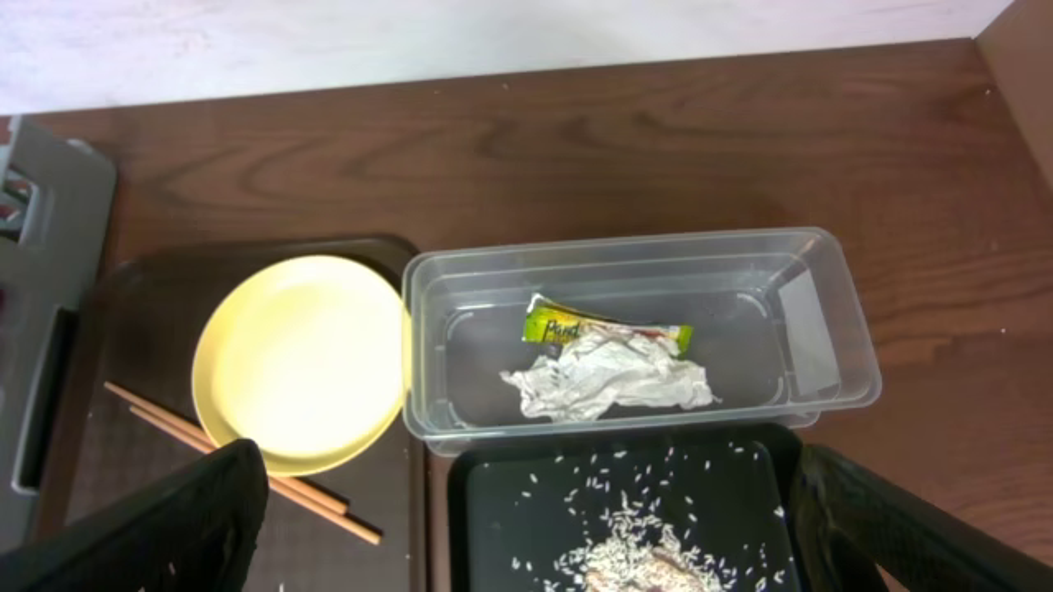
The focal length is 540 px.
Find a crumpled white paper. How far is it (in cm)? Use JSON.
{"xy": [609, 383], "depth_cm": 42.8}
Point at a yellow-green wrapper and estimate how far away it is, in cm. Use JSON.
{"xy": [566, 323], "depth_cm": 45.2}
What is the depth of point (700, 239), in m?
0.394
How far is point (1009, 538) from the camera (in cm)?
41.2
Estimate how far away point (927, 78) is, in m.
0.573
